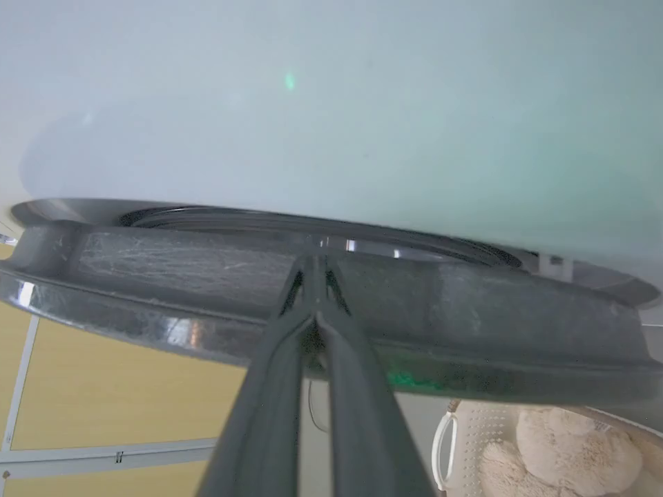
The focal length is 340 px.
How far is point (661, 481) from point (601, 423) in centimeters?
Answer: 11.6 centimeters
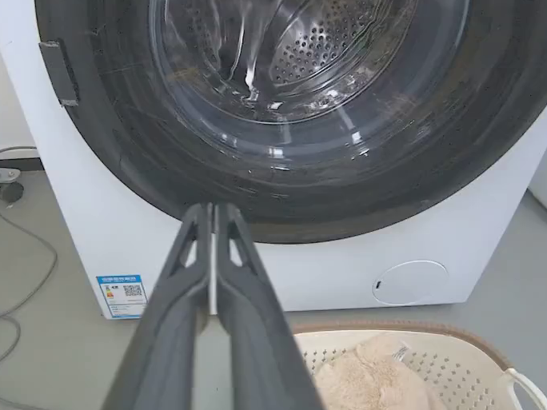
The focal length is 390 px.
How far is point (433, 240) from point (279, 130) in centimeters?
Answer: 27.9 centimeters
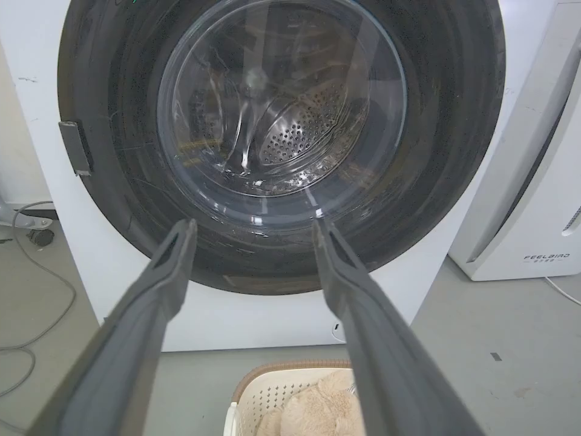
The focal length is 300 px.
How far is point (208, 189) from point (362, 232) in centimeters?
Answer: 23.4 centimeters
